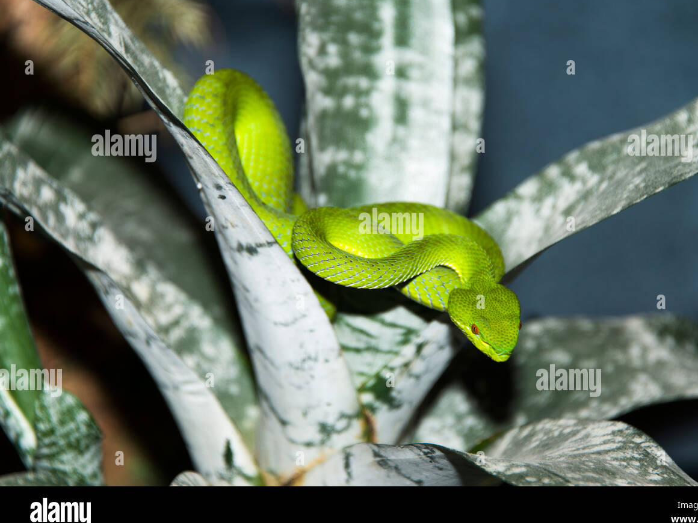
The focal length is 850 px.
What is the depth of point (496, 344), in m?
0.497
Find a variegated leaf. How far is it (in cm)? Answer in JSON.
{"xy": [587, 347], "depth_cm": 58.4}
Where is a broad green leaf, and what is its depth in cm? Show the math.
Location: (511, 460)
Opposite edges: (298, 482), (667, 457)
Apparent size = √((667 − 298)² + (482 − 457)²) = 370 px
Actual size ≈ 17.4 cm
Distance from the camera = focal length × actual size / apparent size = 850 × 17.4 / 370 = 40.0 cm
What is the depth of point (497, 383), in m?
0.568
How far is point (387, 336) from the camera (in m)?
0.513
